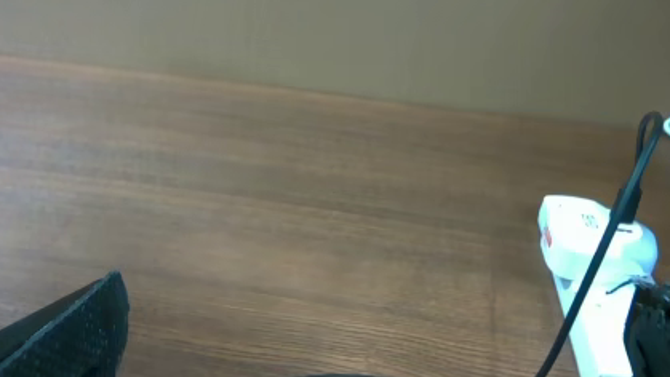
Q: What forward distance along the gripper's axis separates the fingertips from the socket at pixel (571, 240)?
A) 0.20 metres B) 0.33 metres
A: A
Q: I need to center on the socket at pixel (571, 240). Shift left or right?
A) left B) right
A: B
